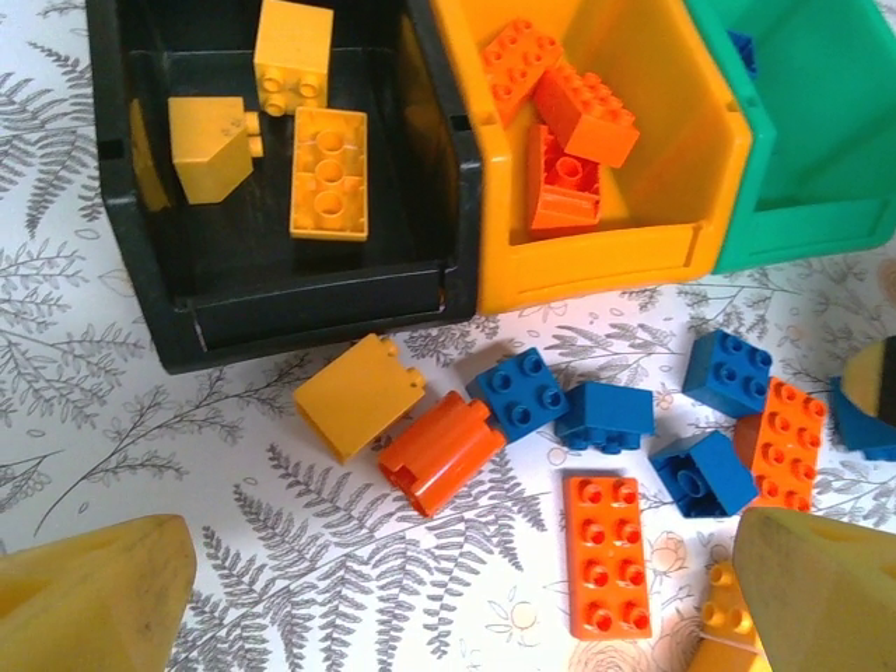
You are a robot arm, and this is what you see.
Scrolling through this picture from its upper end, which of the yellow brick located at 360,396 or the long red-orange brick located at 609,553 do you come across first?
=> the yellow brick
If you faced the camera, which of your ears, left or right, would be nearer to the long red-orange brick located at 609,553?
=> left
A horizontal scan of the image sees the yellow brick located at 360,396 before the long red-orange brick located at 609,553. At which edge, left or right, does the scan finish?
=> right
